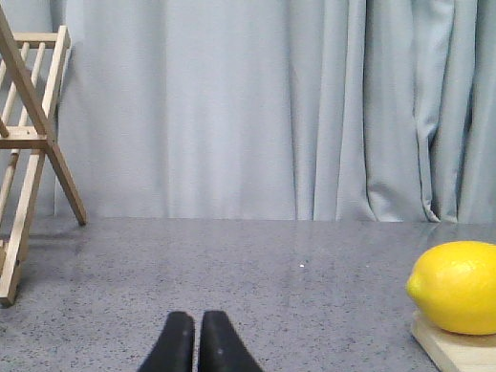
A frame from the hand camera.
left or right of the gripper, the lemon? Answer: right
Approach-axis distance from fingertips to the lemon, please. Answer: 17.8 centimetres
